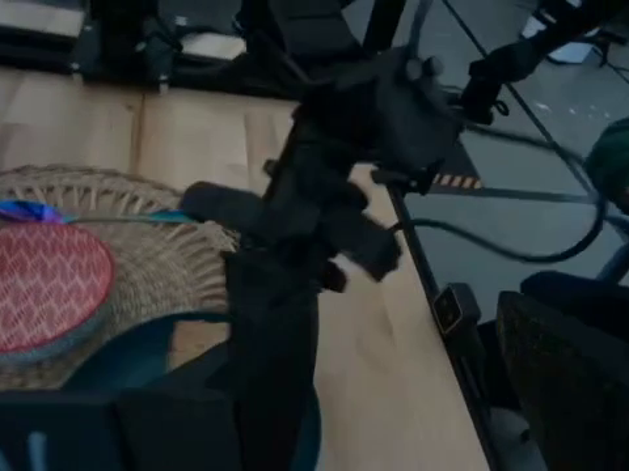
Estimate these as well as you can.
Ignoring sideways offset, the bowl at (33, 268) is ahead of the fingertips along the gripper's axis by 0.212 metres.
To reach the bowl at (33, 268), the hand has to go left.
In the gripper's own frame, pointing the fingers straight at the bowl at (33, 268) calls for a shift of 0.286 metres left and 0.082 metres down.
